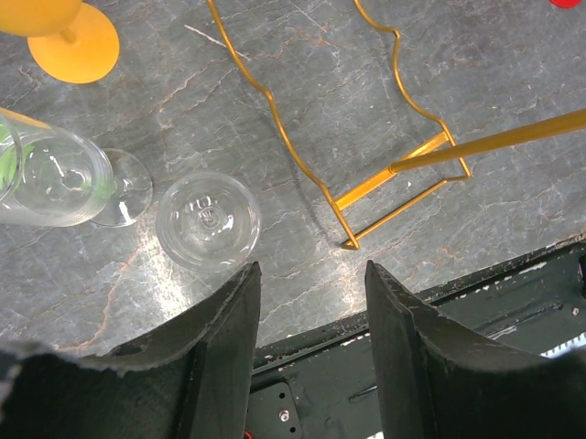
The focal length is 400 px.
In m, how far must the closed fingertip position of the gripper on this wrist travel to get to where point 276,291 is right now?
0.28

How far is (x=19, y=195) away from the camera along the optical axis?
16.6cm

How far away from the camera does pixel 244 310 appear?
11.1cm

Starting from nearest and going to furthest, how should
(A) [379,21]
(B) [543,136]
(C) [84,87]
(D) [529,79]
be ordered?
(B) [543,136], (C) [84,87], (A) [379,21], (D) [529,79]

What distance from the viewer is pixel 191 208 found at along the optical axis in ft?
1.30

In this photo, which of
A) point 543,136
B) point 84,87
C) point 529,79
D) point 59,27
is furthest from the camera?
point 529,79

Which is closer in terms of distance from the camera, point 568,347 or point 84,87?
point 84,87

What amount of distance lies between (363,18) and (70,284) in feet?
1.33

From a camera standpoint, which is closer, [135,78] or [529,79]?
[135,78]

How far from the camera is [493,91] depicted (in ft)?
1.53

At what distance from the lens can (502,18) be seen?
0.47 m

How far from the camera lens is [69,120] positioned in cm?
37.7

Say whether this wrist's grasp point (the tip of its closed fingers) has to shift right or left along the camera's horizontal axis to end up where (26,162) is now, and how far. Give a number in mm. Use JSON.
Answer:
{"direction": "left", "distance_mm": 115}

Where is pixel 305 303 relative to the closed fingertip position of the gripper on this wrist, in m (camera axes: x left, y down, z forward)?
(-0.006, 0.071, 0.277)

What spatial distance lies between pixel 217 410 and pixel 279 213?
1.109ft

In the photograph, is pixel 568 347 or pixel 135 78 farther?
pixel 568 347

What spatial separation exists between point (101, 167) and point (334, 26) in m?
0.29

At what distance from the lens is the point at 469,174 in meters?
0.45

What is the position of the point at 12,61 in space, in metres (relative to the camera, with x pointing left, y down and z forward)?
(0.248, -0.140, 0.367)

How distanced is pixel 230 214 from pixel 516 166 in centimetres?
35.4

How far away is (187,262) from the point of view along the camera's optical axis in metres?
0.40

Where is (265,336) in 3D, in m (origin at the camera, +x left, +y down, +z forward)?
(0.028, 0.123, 0.419)

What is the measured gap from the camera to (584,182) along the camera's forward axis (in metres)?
0.50

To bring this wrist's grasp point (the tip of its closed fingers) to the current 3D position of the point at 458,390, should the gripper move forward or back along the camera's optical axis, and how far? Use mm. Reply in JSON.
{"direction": "back", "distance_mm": 97}

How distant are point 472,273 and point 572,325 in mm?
166

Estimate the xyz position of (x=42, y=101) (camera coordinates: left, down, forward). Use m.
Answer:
(0.226, -0.107, 0.372)

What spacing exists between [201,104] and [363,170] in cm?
18.2
